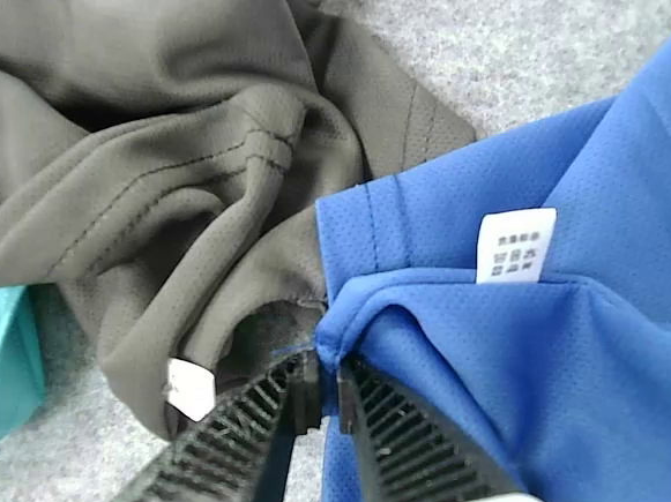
Quick one: is the white tag under 2.4 centimeters wide? -> Yes.
